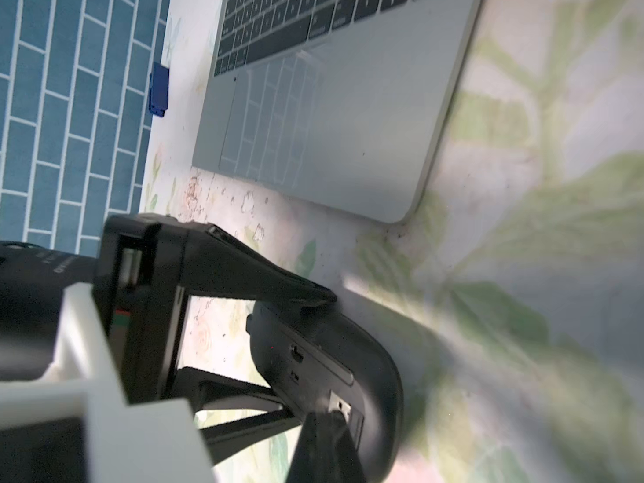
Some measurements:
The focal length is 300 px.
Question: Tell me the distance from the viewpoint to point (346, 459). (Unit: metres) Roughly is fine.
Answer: Approximately 0.07 metres

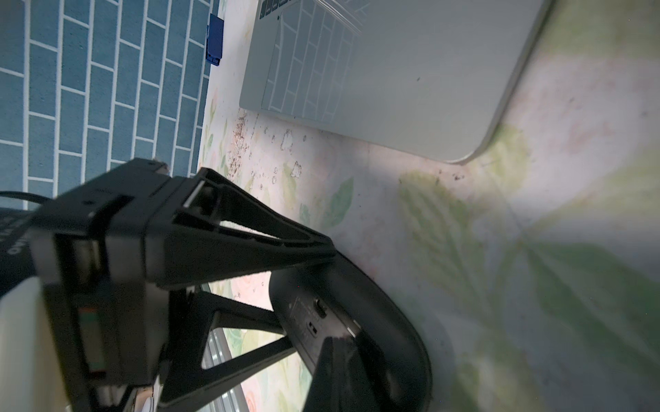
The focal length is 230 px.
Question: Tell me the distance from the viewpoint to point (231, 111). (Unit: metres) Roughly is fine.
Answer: Approximately 0.37 metres

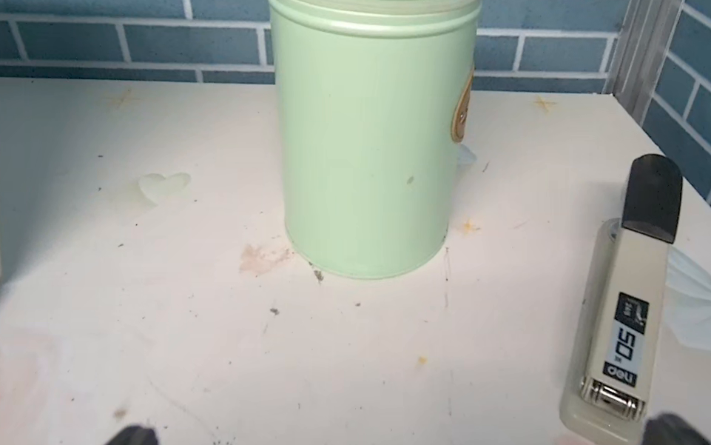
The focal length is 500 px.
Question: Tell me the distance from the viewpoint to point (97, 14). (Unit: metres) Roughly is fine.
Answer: Approximately 0.45 metres

